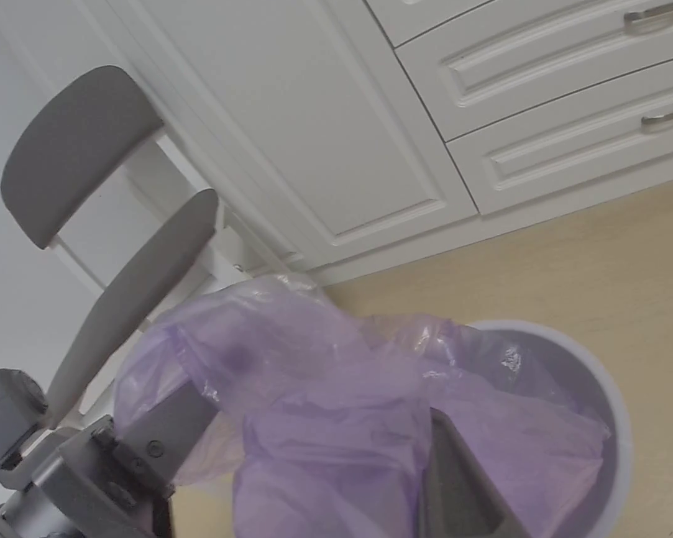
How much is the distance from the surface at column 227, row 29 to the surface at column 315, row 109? 208 mm
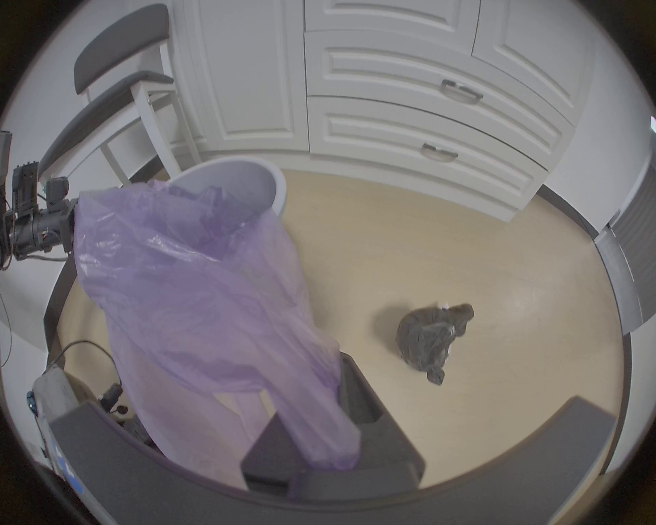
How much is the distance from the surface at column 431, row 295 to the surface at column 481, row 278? 181 mm
